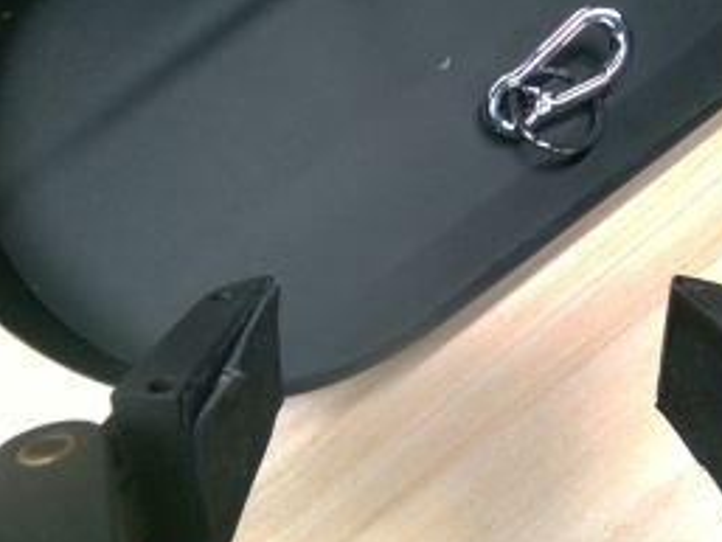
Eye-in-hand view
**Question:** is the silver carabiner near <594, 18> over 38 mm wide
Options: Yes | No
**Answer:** No

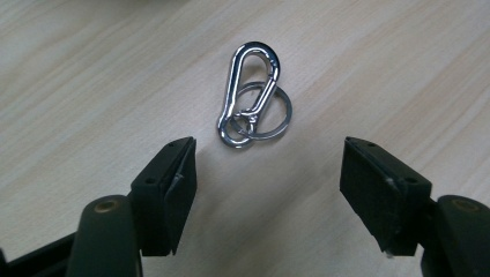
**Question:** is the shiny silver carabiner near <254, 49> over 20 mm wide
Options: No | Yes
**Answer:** Yes

